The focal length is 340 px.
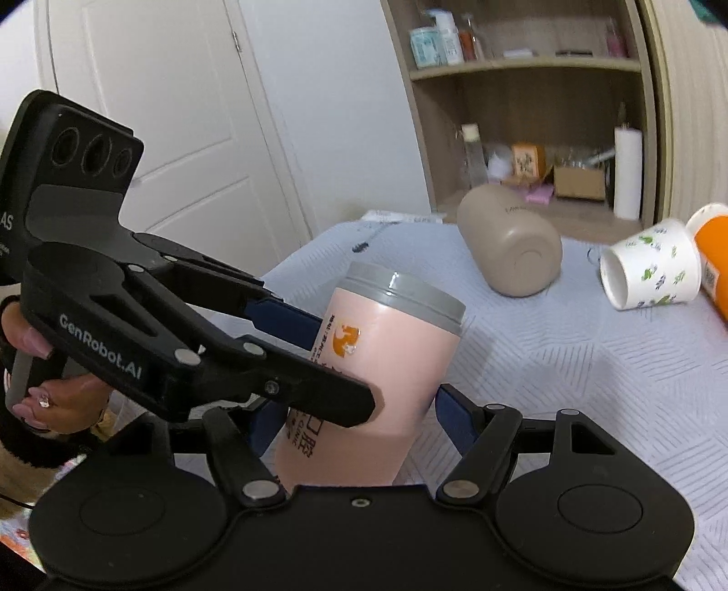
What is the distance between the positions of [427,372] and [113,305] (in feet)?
0.357

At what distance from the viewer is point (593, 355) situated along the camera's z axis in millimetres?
198

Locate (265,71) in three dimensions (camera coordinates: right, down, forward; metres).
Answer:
(-0.412, -1.046, 1.136)

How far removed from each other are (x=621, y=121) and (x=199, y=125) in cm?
134.3

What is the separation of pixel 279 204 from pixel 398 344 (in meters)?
1.430

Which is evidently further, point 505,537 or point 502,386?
point 502,386

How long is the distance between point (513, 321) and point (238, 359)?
8.60 inches

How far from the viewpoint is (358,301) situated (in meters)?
0.121

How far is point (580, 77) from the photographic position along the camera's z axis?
1.702ft

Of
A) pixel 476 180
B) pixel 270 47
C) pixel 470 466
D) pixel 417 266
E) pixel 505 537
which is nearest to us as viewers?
pixel 505 537

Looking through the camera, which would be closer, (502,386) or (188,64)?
(502,386)

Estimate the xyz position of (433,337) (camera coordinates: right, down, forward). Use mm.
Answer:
(26, 8, 119)

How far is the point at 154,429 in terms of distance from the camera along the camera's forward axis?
74 mm

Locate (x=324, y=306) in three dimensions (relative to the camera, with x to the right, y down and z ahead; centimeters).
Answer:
(-3.5, -0.8, 32.8)

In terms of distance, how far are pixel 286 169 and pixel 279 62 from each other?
494mm

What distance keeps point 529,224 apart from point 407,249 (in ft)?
0.573

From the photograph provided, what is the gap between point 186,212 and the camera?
1.104 meters

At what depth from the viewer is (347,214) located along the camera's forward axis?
1413 mm

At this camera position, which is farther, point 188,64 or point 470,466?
point 188,64

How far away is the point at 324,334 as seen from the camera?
13.0cm

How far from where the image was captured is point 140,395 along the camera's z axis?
0.240ft

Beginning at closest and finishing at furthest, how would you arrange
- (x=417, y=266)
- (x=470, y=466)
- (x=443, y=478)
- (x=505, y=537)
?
(x=505, y=537)
(x=470, y=466)
(x=443, y=478)
(x=417, y=266)

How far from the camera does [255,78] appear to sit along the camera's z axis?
1.124m
